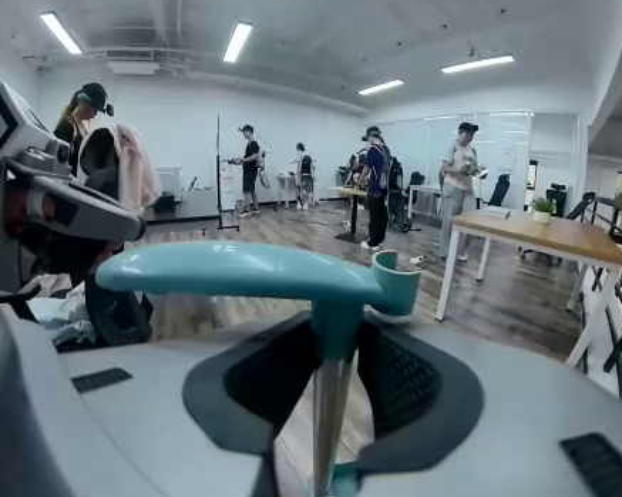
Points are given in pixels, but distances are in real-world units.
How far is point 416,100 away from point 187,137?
17.916ft

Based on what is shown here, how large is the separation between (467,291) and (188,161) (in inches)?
203.58

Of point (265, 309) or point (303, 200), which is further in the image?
point (303, 200)

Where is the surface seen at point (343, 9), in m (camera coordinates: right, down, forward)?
(0.400, -3.881, 2.195)

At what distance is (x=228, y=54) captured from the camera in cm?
260.2

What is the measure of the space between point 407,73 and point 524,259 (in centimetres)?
507.6

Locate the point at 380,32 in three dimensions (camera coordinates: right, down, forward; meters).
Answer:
(1.215, -4.064, 2.679)

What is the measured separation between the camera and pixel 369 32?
107.65 inches

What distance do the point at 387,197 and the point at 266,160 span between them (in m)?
3.46

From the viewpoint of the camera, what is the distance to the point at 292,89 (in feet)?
13.28

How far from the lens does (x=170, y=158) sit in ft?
12.72

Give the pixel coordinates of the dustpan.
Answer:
[258,274]

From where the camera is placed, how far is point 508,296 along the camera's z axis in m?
1.51

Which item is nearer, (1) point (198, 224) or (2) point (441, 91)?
(1) point (198, 224)

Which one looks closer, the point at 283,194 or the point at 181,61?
the point at 181,61

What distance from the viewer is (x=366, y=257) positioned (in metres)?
2.52

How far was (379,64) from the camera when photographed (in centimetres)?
390.0

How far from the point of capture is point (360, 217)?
435.2 cm
